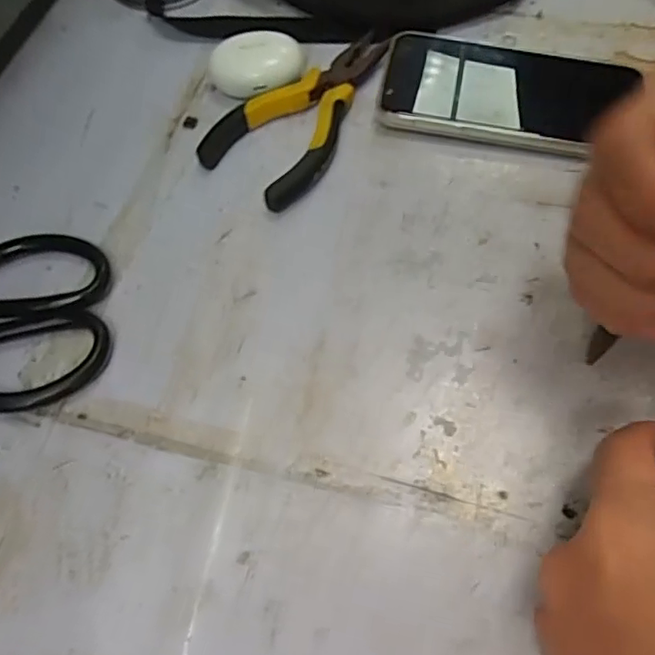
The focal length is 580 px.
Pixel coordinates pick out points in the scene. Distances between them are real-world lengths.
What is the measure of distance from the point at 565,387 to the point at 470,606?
0.112m

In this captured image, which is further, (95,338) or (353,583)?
(95,338)

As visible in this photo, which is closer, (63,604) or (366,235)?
(63,604)

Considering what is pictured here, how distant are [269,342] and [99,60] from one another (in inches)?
9.88

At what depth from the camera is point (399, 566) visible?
9.95 inches

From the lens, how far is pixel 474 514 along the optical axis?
0.853 feet

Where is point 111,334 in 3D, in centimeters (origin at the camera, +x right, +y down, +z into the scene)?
(-11.2, 0.3, 31.0)

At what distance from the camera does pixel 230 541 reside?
260mm

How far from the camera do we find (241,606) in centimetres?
24.8

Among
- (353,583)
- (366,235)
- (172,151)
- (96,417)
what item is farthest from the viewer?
(172,151)

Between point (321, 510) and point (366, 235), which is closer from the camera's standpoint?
point (321, 510)

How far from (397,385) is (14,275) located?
0.708ft

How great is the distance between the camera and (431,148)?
35.5 cm

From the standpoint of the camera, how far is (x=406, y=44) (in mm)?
384

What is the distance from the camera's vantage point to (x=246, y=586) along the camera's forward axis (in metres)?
0.252

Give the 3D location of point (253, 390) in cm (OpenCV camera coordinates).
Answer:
(-3.6, 3.1, 29.1)

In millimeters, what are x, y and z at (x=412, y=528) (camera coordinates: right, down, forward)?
(39, 89, 259)

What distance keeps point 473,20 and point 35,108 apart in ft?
0.990

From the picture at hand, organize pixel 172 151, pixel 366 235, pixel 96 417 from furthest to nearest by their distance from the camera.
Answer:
1. pixel 172 151
2. pixel 366 235
3. pixel 96 417

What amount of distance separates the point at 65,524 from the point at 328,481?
119 millimetres

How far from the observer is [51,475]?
27.9cm

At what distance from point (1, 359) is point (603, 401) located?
304mm

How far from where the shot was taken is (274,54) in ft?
1.224
